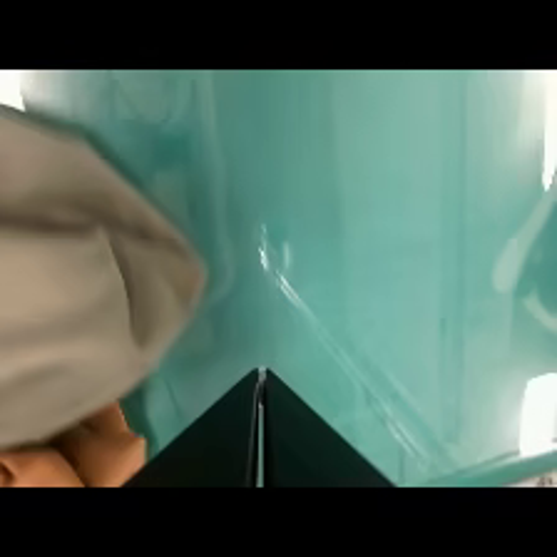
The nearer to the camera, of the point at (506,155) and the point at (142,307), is the point at (142,307).
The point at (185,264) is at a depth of 31.4 cm.
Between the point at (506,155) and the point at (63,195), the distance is 25.4 cm.
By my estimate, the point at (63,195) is 27.9 cm from the camera.
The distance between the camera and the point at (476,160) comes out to 35.3 cm.
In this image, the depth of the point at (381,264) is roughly 36.4 cm.
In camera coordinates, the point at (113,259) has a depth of 29.0 cm.
